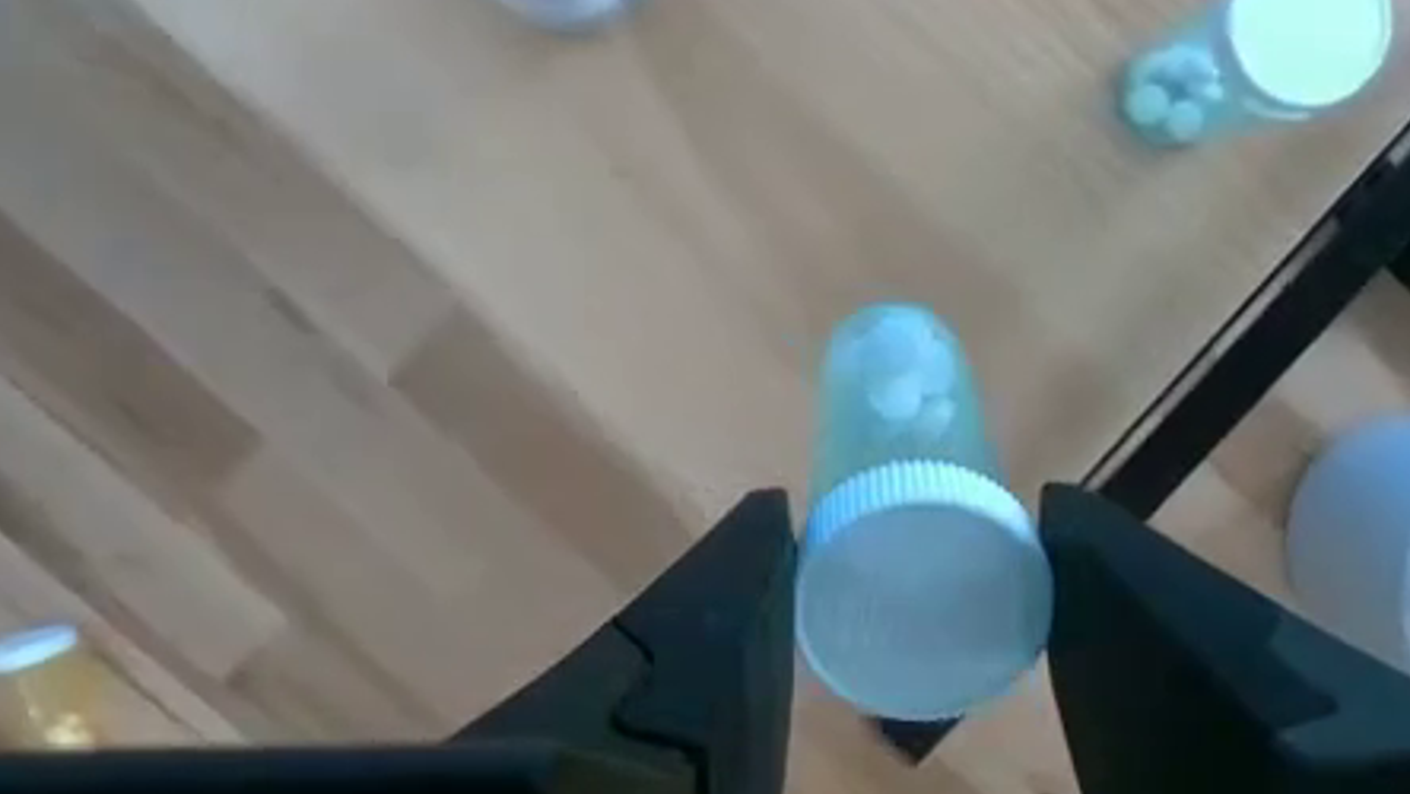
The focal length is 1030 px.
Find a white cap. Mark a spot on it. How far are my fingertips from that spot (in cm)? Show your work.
Where the fingertips would meet: pixel (925, 527), depth ≈ 10.9 cm
White cap: pixel (909, 544), depth ≈ 9.5 cm
Forward = object depth - fingertip depth = 9.5 - 10.9 = -1.4 cm
Right of the fingertips ≈ -0.3 cm
Down from the fingertips ≈ -0.1 cm
Straight-line distance = sqrt(forward^2 + right^2 + down^2) = sqrt((-1.4)^2 + (-0.3)^2 + (-0.1)^2) = 1.4 cm
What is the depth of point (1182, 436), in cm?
19.3
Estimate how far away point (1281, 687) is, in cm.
6.4
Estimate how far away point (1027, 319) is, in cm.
22.4
